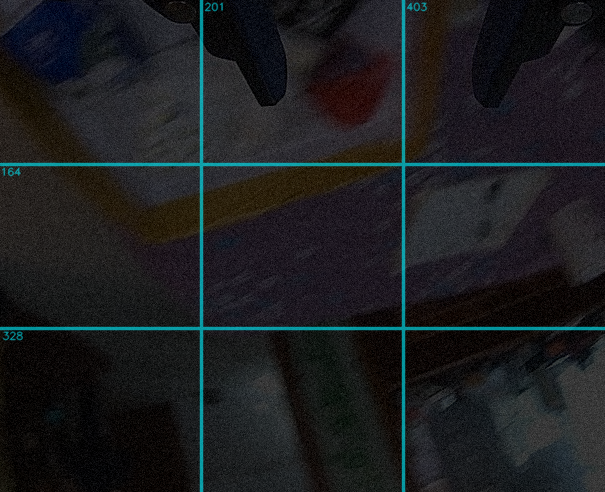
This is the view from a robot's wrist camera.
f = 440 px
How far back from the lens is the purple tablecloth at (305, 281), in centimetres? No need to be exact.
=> 58 cm
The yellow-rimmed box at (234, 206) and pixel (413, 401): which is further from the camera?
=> pixel (413, 401)
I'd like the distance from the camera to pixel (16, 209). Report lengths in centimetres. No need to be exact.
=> 142 cm
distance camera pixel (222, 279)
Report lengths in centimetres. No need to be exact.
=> 52 cm
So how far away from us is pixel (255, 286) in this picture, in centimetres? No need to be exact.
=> 56 cm
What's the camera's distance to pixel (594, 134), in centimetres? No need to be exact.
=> 41 cm
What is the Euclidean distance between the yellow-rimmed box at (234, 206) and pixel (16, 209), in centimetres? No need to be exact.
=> 154 cm
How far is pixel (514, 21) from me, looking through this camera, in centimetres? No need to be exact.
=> 7 cm
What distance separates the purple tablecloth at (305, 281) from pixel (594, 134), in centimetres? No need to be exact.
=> 41 cm
